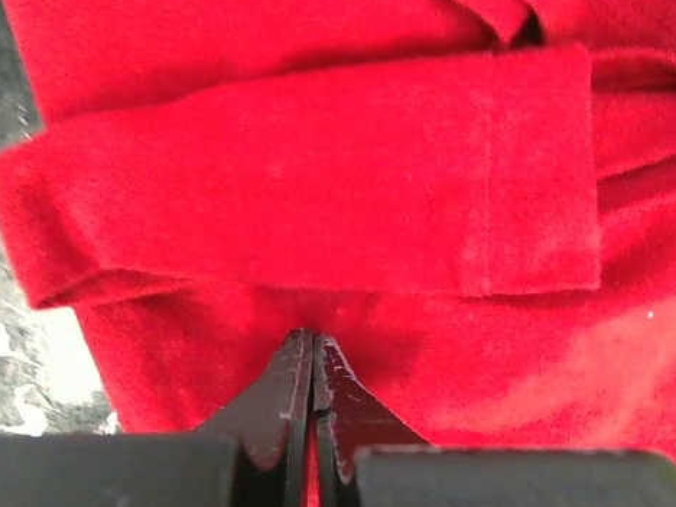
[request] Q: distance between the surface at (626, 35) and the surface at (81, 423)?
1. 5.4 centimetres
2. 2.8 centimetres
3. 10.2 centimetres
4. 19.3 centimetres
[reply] 4
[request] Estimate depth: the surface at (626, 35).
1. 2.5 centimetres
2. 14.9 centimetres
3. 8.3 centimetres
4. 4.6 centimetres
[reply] 2
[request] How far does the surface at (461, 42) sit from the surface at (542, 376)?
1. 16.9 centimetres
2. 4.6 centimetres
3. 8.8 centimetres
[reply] 3
